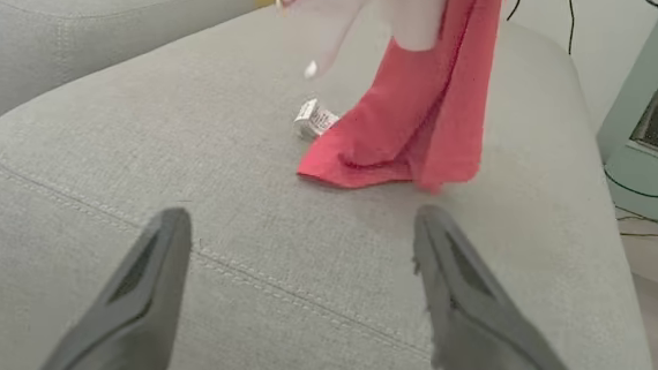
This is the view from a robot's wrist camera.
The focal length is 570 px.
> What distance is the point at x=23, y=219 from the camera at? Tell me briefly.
Somewhere near 39.3 cm.
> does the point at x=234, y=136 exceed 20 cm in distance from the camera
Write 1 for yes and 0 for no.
1
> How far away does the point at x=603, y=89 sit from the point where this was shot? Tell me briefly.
Around 151.4 cm.
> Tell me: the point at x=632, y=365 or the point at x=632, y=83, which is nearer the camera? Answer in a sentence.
Pretty sure it's the point at x=632, y=365.
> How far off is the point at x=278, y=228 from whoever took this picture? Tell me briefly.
About 38.8 cm.
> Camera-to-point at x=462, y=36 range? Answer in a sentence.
The depth is 36.7 cm.
